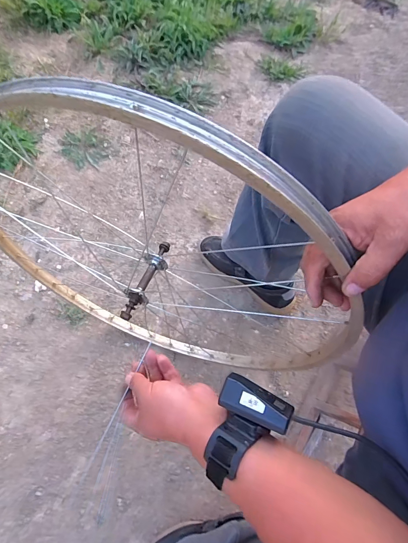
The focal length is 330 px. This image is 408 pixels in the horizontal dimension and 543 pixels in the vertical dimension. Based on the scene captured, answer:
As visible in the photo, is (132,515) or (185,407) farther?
(132,515)

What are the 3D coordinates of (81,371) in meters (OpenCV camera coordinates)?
(-0.275, 0.225, 0.721)

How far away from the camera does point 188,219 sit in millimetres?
902

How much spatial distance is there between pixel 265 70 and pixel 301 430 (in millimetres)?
1068

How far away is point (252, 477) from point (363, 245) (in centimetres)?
23.1

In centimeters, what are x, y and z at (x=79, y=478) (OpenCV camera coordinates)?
(-25.0, 41.7, 63.7)

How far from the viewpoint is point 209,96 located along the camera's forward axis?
106.8cm

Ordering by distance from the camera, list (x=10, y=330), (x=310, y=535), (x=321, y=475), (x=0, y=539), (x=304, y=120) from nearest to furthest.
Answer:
(x=310, y=535) → (x=321, y=475) → (x=304, y=120) → (x=0, y=539) → (x=10, y=330)

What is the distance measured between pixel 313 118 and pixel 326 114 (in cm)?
1.4

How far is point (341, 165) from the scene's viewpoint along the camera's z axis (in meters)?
0.398

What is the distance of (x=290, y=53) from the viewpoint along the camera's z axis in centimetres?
114.8

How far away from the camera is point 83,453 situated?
2.146 feet

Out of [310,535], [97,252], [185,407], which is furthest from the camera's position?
[97,252]

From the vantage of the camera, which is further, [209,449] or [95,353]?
[95,353]

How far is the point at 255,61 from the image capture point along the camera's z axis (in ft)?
3.721

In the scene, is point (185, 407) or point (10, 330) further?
point (10, 330)

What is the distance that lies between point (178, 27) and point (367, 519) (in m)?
1.328

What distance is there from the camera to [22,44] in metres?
1.115

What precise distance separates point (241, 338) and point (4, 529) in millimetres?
600

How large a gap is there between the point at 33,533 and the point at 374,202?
782 mm

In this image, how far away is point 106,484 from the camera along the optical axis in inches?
25.11

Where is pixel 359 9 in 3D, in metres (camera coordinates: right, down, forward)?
(0.539, -0.914, 1.232)

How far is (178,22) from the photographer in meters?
1.120
